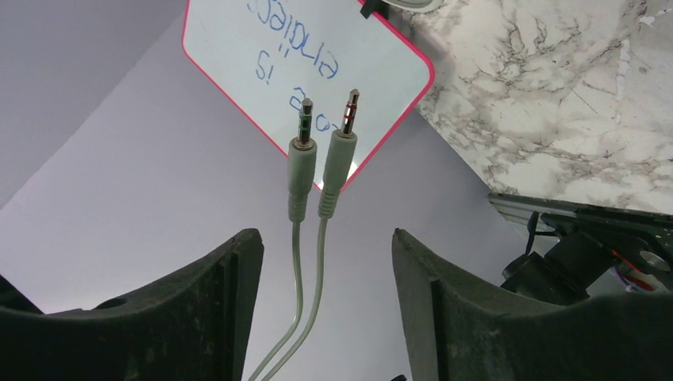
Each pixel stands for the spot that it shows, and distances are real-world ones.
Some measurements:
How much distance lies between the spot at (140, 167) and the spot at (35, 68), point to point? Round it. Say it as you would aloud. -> Twenty-six centimetres
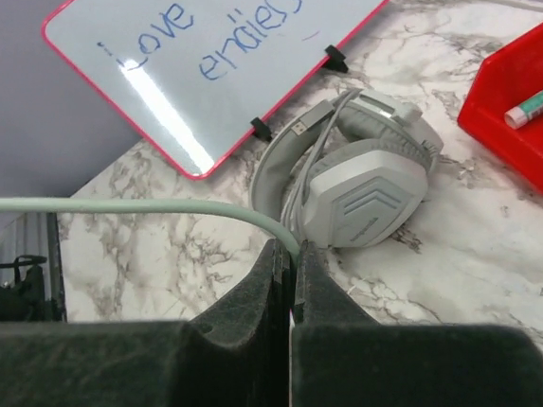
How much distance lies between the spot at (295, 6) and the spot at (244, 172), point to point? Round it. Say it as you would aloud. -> Twenty-five centimetres
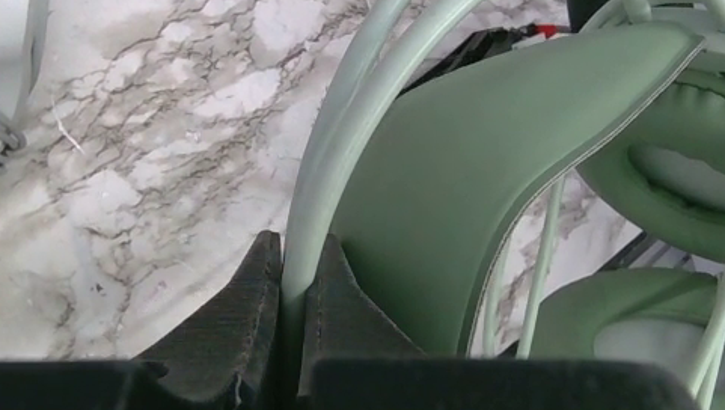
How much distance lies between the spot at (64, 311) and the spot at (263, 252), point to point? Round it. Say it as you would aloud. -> Thirty centimetres
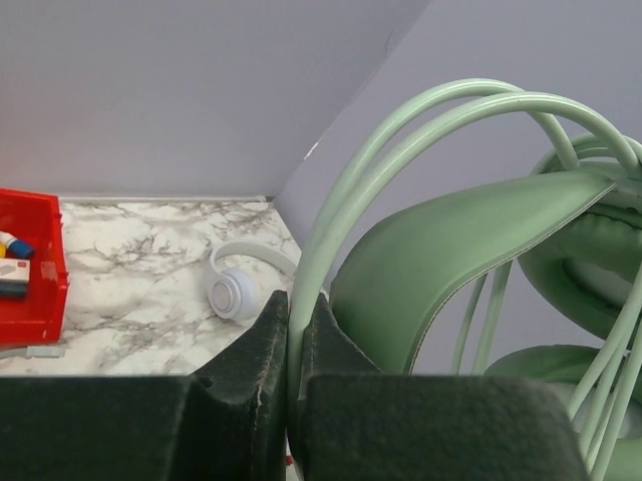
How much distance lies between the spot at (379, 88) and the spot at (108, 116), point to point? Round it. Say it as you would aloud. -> Forty-seven centimetres
